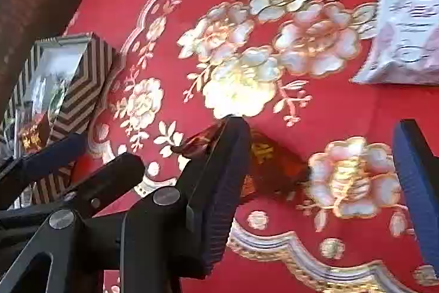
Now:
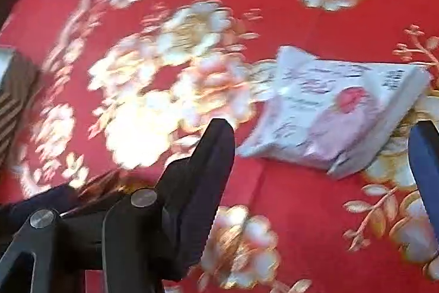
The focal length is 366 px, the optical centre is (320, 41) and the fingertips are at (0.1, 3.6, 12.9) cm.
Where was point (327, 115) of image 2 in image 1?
out of view
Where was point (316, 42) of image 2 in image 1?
out of view
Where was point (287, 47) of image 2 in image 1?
out of view
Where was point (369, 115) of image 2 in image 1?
out of view
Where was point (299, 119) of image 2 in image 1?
[413, 39]
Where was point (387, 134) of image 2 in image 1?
out of view
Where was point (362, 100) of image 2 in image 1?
out of view
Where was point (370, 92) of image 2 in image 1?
out of view
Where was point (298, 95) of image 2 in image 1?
[407, 20]
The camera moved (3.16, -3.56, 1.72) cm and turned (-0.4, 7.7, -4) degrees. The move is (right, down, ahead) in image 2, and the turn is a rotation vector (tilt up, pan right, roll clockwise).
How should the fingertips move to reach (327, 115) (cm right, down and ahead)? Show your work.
Match in image 1: out of view, so can't triangulate
Estimated depth: about 16.2 cm
Right of the camera = (x - centre x) * depth / focal length = (327 - 320) * 16.2 / 366 = 0.3 cm
Down from the camera = (y - centre y) * depth / focal length = (115 - 41) * 16.2 / 366 = 3.3 cm
From the fingertips = (right, down, depth) - fingertips = (0.3, 3.3, 16.2) - (0.1, 3.6, 12.9) = (0.2, -0.3, 3.3) cm
Is that point where the fingertips would close? no
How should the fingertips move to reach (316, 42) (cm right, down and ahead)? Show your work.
Match in image 1: out of view, so can't triangulate
Estimated depth: about 21.1 cm
Right of the camera = (x - centre x) * depth / focal length = (316 - 320) * 21.1 / 366 = -0.2 cm
Down from the camera = (y - centre y) * depth / focal length = (42 - 41) * 21.1 / 366 = 0.1 cm
From the fingertips = (right, down, depth) - fingertips = (-0.2, 0.1, 21.1) - (0.1, 3.6, 12.9) = (-0.3, -3.5, 8.2) cm
Is that point where the fingertips would close? no
